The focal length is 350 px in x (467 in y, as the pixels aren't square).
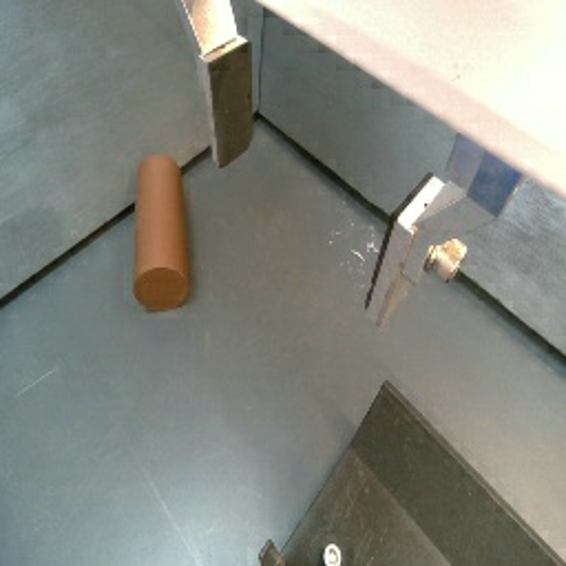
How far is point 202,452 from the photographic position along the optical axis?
0.745 ft

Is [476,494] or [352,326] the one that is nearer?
[476,494]

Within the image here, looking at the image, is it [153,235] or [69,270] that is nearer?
[153,235]

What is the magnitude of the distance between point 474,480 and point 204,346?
0.18 meters

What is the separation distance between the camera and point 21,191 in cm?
27.7

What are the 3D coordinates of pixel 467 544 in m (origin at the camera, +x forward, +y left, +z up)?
(0.187, -0.104, -0.106)

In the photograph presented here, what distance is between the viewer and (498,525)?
17.9 centimetres

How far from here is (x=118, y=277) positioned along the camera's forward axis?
11.53 inches

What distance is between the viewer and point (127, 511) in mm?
210

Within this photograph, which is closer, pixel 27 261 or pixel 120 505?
pixel 120 505

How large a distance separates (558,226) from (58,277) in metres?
0.40

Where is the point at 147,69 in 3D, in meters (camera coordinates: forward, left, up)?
(0.324, 0.122, 0.153)

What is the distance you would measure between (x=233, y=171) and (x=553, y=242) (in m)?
0.28

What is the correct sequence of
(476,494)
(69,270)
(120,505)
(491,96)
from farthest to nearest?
1. (69,270)
2. (120,505)
3. (476,494)
4. (491,96)

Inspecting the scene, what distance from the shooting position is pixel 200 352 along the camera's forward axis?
261 millimetres

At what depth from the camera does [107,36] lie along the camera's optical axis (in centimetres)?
30.5

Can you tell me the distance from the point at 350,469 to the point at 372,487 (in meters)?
0.01

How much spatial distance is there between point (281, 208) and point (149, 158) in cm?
12.6

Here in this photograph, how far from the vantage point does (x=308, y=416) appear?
238 mm

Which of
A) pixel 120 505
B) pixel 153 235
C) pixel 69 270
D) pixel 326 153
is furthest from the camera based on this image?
pixel 326 153

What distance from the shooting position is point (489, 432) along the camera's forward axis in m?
0.23

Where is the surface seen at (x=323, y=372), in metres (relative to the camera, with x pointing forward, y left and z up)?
(0.253, -0.035, -0.048)

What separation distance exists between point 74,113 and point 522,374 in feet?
1.28
